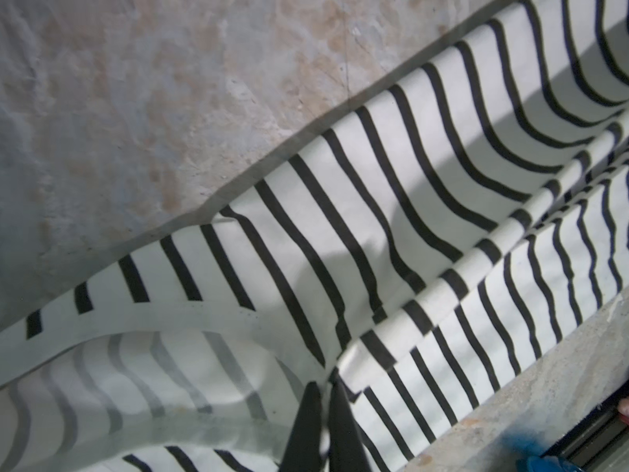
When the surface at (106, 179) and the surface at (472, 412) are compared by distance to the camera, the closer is the surface at (106, 179).
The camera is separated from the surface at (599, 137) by 11.9 cm.
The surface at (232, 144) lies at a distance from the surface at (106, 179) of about 5.3 cm.
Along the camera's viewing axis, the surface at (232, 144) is 11.9 cm out.
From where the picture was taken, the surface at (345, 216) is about 12.3 cm away.
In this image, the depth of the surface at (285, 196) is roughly 12.0 cm.
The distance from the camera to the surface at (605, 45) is 12.3 cm.
